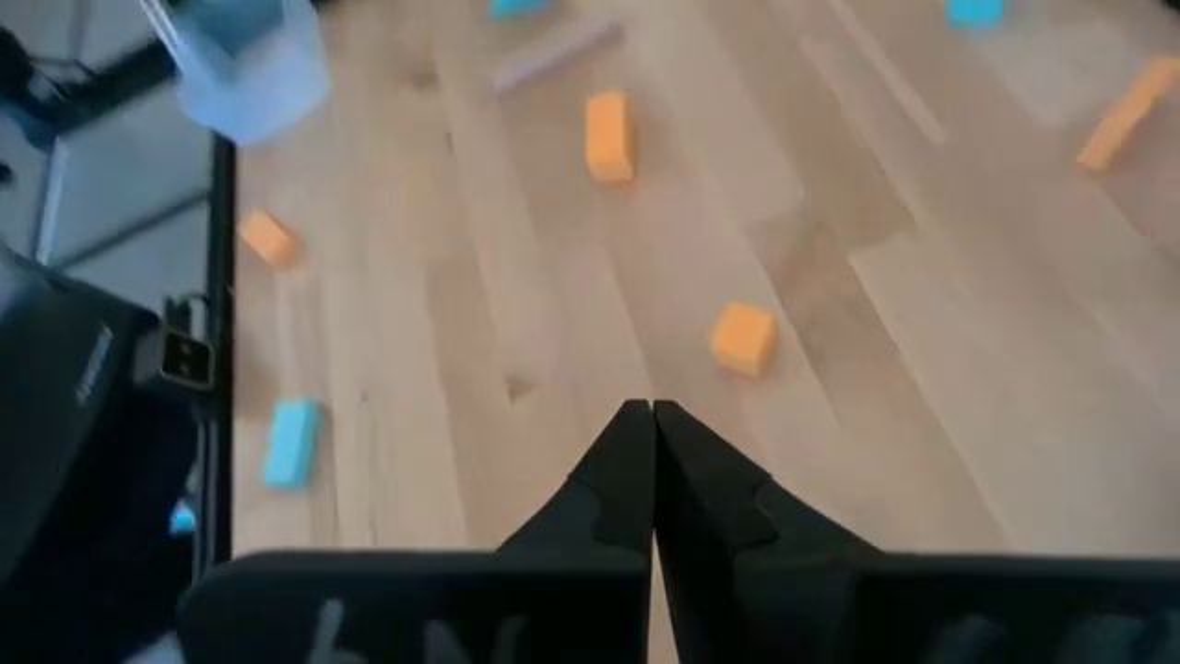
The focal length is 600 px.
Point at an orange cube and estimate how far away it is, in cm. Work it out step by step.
Location: (742, 340)
Edge pixels: (730, 371), (756, 306)
Size in the image = √((756 - 730)² + (371 - 306)²) = 70 px
Physical size ≈ 4.2 cm
Depth = focal length × physical size / size in the image = 600 × 4.2 / 70 = 36.0 cm
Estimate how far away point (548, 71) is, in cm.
51.6
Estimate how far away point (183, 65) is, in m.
0.598
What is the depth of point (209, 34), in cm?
65.6
